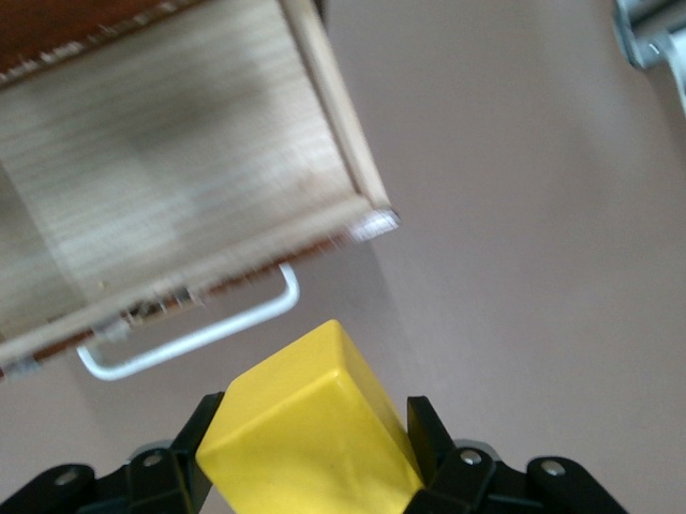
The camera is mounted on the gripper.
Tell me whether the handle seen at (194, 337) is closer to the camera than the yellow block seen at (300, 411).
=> nope
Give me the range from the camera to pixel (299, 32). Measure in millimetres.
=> ~267 mm
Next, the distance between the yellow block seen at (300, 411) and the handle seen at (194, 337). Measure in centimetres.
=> ~20.6 cm
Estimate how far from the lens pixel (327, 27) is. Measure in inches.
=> ~16.5 in
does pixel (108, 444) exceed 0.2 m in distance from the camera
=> yep
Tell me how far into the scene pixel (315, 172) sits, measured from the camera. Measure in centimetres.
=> ~31.7 cm
